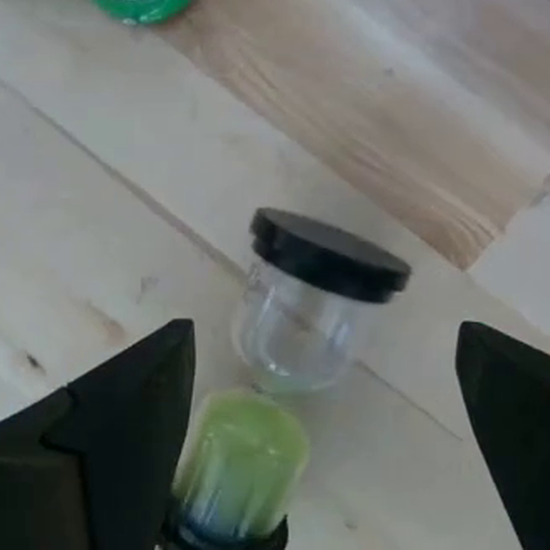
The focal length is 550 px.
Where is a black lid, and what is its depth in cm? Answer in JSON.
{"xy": [332, 259], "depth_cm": 13.4}
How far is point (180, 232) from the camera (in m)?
0.183
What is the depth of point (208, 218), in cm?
18.1
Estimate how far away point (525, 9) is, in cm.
15.7
